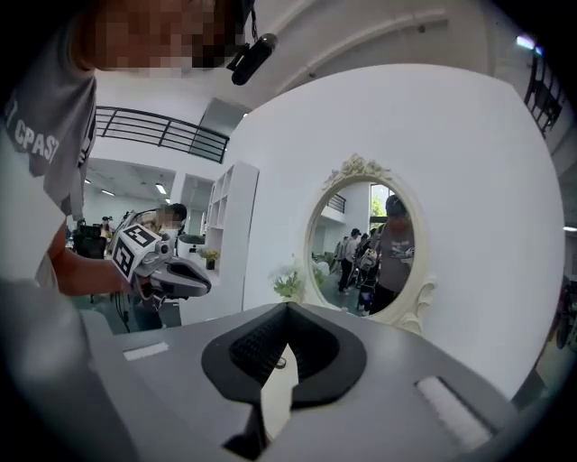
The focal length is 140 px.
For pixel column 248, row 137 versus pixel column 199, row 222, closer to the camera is pixel column 248, row 137.
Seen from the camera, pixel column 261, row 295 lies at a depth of 3 feet.
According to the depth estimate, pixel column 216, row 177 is 9 feet from the camera.
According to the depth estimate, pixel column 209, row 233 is 5 feet from the camera.
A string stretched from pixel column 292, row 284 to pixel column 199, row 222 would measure 12 feet.
